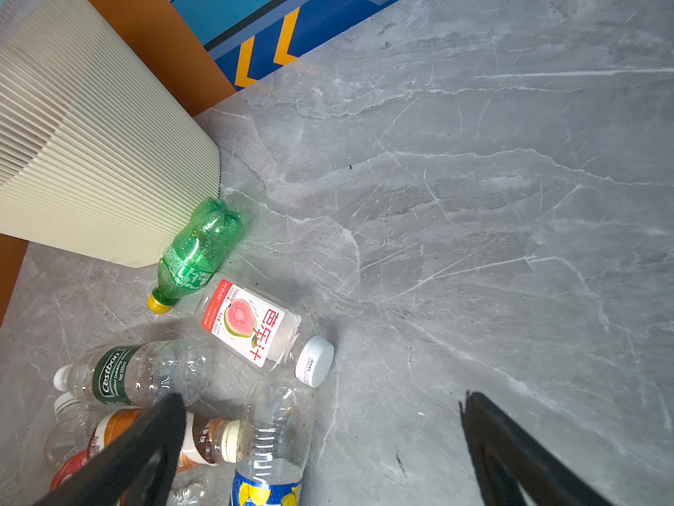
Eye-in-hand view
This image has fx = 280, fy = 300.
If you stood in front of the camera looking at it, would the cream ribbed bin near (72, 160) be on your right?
yes
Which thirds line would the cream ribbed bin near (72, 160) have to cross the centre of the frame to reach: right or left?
right
